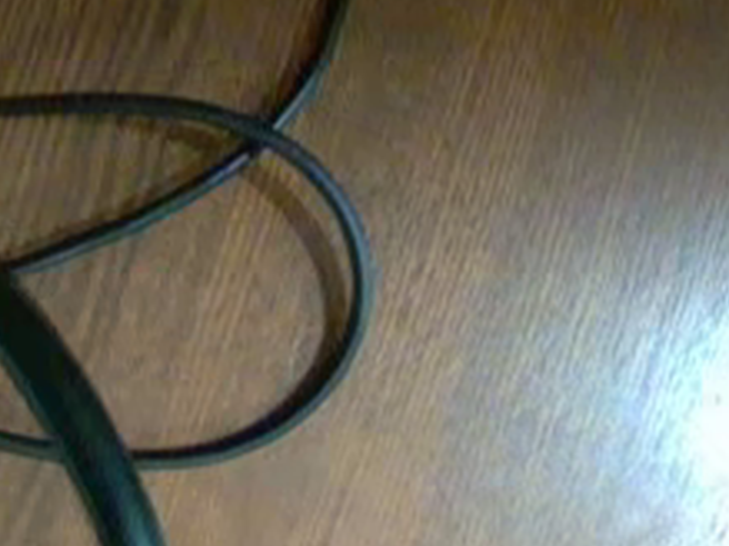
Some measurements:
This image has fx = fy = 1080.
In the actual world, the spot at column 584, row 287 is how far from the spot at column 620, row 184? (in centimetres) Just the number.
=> 3.3
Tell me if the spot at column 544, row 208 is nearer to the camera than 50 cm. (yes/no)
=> yes
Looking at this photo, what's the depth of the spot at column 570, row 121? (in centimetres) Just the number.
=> 34.1
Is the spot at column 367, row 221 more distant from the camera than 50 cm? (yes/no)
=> no
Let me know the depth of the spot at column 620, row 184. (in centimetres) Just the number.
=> 34.2
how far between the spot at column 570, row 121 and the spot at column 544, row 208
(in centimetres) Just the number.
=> 2.7
